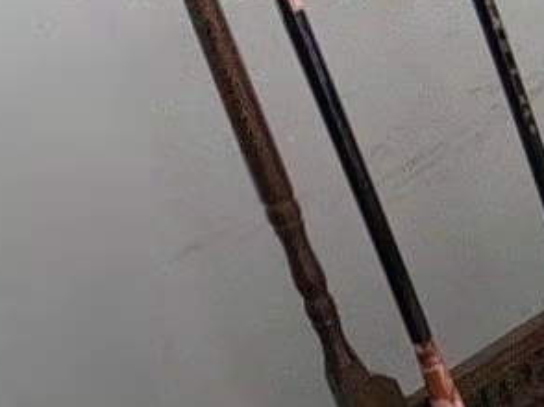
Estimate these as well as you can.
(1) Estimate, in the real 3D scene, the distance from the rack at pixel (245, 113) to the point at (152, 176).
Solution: ~16.0 cm
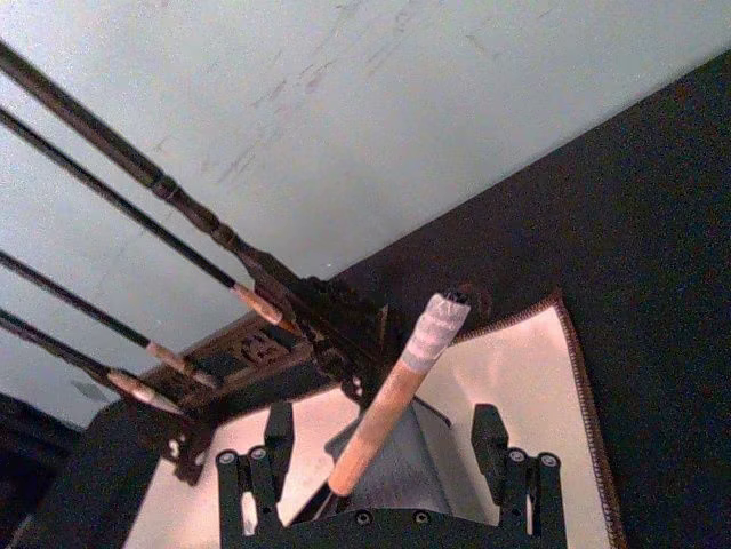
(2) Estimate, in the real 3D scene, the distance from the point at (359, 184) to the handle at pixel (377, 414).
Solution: ~27.1 cm
